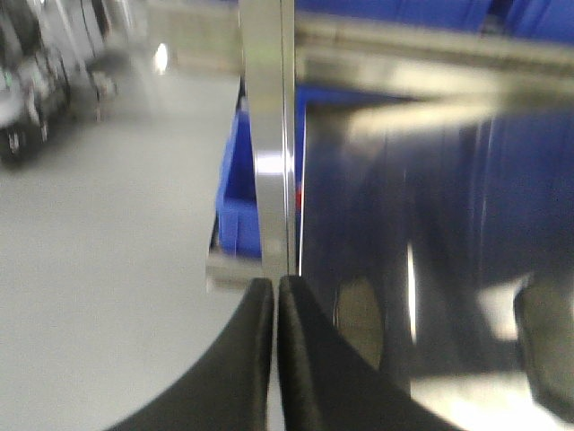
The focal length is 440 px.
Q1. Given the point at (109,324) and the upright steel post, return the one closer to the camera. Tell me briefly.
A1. Going with the upright steel post.

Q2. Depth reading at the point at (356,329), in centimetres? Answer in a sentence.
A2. It's about 32.8 centimeters away.

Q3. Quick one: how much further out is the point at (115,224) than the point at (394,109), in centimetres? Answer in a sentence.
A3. My estimate is 93.9 centimeters.

